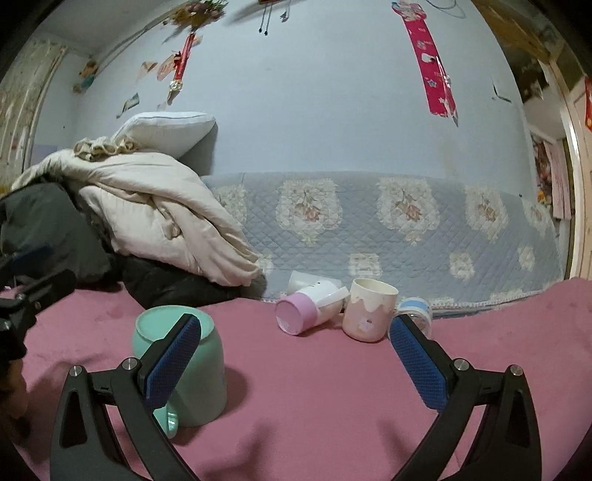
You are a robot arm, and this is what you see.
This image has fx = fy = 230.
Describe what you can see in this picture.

A gripper with two blue-padded fingers is over a surface covered in pink cloth, with several cups and mugs on it. Behind them are a floral quilted panel and a pile of bedding with a pillow on top. Red decorations hang on the pale wall above.

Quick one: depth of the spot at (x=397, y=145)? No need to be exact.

~0.66 metres

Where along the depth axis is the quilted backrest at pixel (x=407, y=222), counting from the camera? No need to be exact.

~0.58 metres

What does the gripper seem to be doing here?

It seems to be reaching toward the green mug, perhaps to pick it up or having just put it down.

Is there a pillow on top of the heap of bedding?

Yes, there is.

